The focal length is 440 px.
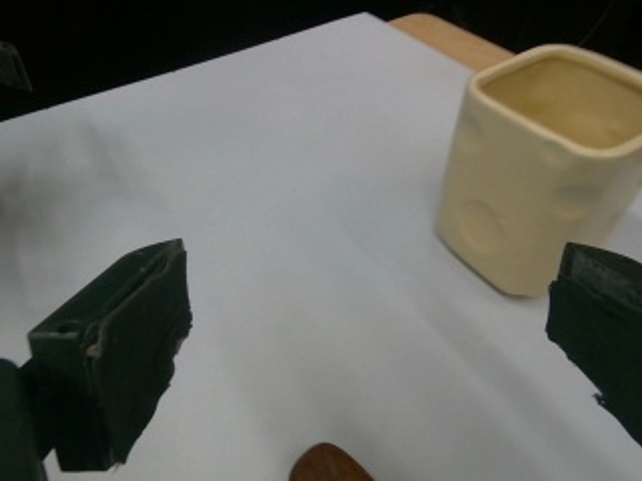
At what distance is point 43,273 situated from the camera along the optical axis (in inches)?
11.02

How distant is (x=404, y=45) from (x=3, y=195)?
40.3 cm

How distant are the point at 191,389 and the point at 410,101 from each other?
12.12 inches

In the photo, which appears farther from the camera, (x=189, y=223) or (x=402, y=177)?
(x=402, y=177)

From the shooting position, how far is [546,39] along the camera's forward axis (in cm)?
127.3

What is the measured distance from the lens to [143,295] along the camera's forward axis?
7.3 centimetres

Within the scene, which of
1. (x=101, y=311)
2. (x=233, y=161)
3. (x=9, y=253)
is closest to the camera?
(x=101, y=311)

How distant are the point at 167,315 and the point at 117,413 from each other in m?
0.019

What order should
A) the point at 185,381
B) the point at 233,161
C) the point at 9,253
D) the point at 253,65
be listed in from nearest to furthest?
the point at 185,381 → the point at 9,253 → the point at 233,161 → the point at 253,65

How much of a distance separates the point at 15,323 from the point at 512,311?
0.953 feet

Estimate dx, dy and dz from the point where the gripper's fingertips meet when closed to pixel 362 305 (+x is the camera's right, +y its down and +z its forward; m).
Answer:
(0.014, 0.032, 0.145)

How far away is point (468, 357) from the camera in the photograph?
232 mm

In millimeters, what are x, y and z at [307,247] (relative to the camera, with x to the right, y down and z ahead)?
(-9, 5, 288)

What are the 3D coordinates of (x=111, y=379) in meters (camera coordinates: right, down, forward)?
(-0.031, 0.021, 0.064)

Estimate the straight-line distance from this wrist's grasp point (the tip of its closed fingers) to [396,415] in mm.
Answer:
132

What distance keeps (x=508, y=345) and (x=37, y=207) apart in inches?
13.12

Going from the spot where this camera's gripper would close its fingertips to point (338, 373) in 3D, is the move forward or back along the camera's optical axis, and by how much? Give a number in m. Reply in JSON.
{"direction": "forward", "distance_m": 0.117}

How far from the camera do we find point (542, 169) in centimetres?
18.8

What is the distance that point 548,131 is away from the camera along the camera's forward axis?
0.181 meters

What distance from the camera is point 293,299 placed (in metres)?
0.261

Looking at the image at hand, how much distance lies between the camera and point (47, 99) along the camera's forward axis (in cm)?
47.1

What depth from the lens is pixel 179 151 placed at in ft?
1.182

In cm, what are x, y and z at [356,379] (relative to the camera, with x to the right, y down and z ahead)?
(1.8, 7.3, 22.7)

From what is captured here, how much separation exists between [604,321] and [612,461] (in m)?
0.171

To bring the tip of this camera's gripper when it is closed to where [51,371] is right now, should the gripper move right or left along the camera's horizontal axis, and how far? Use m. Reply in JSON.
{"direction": "left", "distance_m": 0.048}

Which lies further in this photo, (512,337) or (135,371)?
(512,337)

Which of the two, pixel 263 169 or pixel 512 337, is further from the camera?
pixel 263 169
